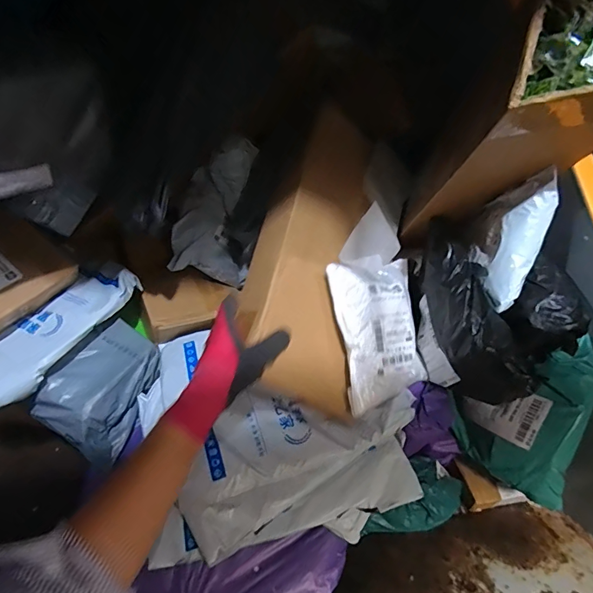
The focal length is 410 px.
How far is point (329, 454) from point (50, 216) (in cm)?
54.1

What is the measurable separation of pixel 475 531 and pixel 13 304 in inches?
29.65

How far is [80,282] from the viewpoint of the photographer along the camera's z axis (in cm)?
65.3

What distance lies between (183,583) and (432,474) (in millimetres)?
374

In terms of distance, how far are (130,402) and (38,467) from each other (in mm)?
249

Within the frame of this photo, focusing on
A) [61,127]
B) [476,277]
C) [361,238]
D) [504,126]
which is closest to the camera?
[504,126]

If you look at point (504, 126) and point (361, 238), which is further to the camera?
point (361, 238)

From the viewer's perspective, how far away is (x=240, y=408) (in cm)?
59.1

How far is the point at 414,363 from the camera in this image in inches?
22.46

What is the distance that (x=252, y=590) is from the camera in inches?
18.84

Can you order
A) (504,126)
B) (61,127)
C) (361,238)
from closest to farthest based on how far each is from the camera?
(504,126)
(61,127)
(361,238)

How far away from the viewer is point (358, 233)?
0.590 m

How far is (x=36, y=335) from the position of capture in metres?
0.578

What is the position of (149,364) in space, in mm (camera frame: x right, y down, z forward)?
(-227, 106, 623)

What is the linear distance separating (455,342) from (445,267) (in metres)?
0.103

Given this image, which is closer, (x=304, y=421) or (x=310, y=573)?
(x=310, y=573)

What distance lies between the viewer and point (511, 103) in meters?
0.369

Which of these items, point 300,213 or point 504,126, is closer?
point 504,126

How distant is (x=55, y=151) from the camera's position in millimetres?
458

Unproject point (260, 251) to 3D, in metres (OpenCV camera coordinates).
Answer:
(-0.048, -0.059, 0.549)

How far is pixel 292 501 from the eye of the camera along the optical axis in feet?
1.683

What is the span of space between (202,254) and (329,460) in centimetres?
38.3

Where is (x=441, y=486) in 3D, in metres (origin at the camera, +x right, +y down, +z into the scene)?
(0.220, 0.287, 0.607)
